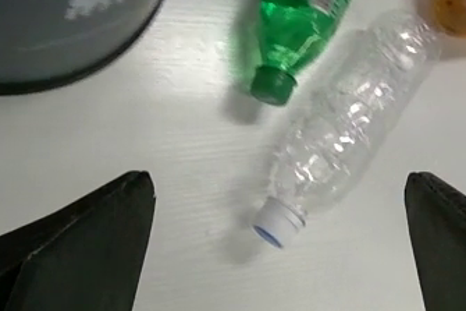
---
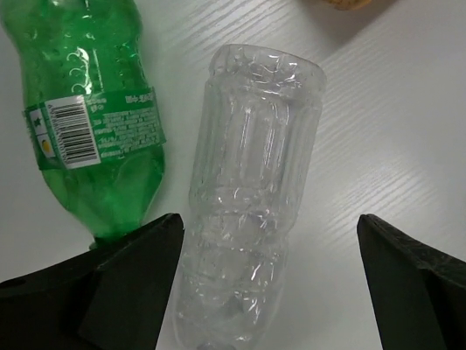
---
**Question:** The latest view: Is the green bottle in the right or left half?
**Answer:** Left

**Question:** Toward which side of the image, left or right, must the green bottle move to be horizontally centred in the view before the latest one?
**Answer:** Left

